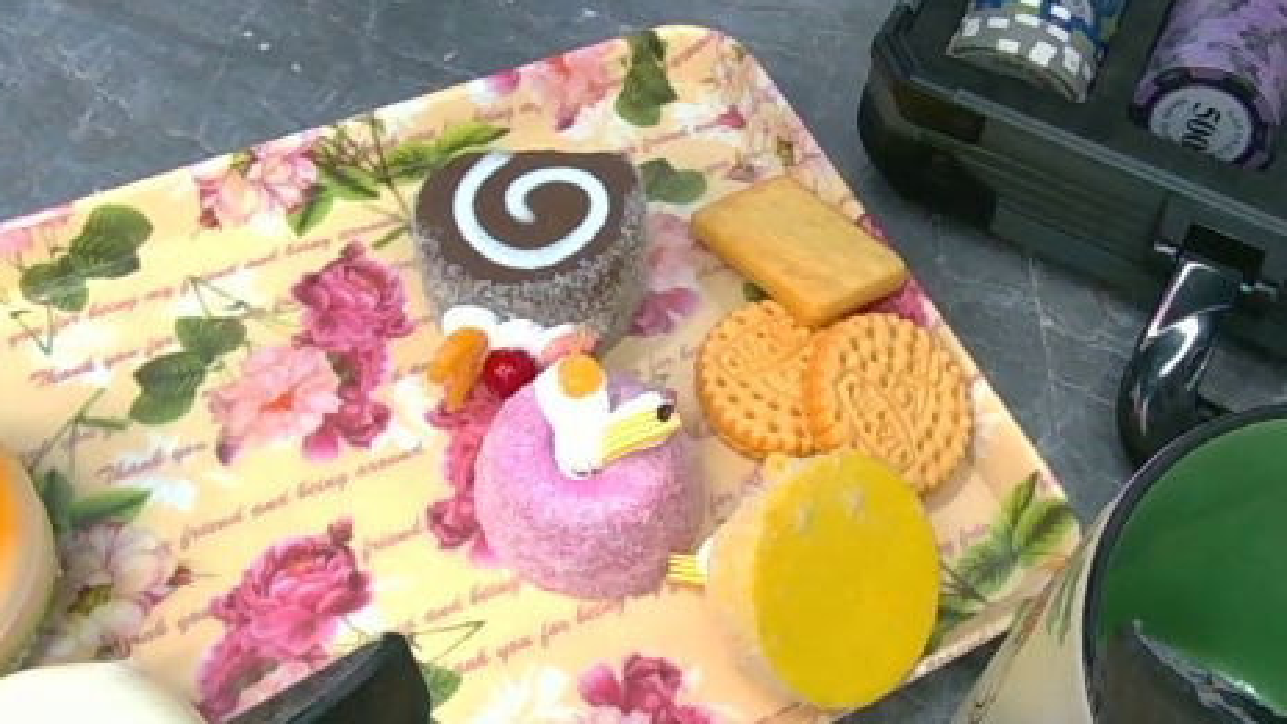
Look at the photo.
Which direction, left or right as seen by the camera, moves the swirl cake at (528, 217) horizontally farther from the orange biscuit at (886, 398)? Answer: left
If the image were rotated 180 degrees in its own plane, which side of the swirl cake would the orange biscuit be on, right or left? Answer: left
